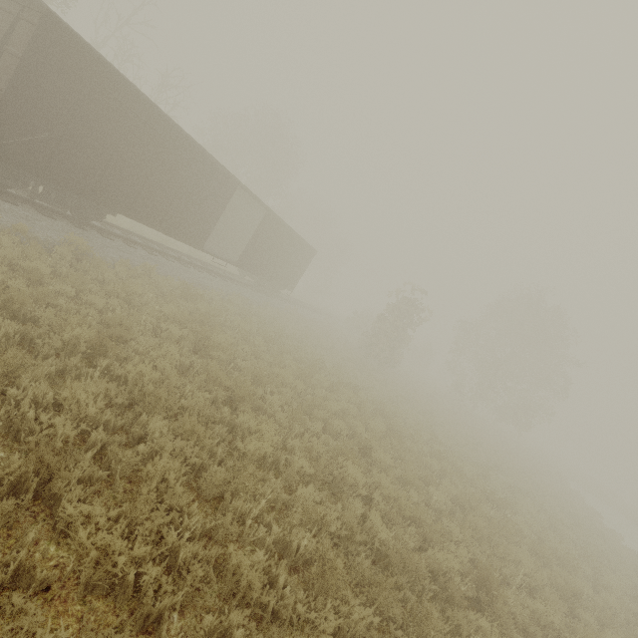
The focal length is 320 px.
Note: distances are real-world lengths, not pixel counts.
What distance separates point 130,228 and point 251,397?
1559cm

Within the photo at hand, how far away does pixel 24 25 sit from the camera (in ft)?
24.9

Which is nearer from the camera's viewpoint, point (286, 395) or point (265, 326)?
point (286, 395)

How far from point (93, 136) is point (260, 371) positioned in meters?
8.43

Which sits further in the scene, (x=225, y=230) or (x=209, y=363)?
(x=225, y=230)

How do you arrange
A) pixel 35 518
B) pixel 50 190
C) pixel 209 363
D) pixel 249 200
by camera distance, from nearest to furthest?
1. pixel 35 518
2. pixel 209 363
3. pixel 50 190
4. pixel 249 200

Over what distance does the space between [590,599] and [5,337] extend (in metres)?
14.3

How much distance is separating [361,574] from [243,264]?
16022 millimetres

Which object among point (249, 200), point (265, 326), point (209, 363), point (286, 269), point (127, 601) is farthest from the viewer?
point (286, 269)

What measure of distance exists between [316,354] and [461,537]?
9.77 meters

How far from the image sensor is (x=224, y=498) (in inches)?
174

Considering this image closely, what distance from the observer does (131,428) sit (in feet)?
16.6

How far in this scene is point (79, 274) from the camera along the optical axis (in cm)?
802

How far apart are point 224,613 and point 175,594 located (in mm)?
552

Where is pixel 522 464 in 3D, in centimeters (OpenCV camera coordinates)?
(1496, 1064, 2341)

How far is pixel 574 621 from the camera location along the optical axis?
23.2 ft

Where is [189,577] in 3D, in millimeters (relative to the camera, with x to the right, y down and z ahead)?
(-1271, 2547, 3141)

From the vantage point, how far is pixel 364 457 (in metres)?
8.95

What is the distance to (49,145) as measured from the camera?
8.64 meters

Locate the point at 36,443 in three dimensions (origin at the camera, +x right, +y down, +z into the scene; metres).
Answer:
(-3.37, 1.48, 3.81)

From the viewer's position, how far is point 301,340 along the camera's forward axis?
1798cm
